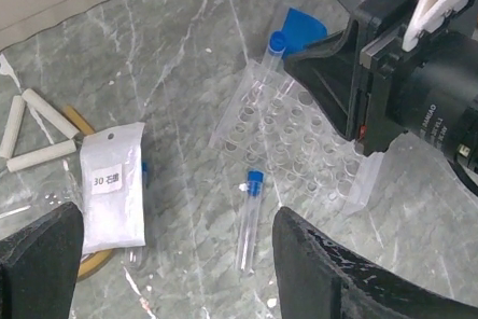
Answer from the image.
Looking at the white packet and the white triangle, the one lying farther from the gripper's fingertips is the white triangle.
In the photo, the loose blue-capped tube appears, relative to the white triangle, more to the right.
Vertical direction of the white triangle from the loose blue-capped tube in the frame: up
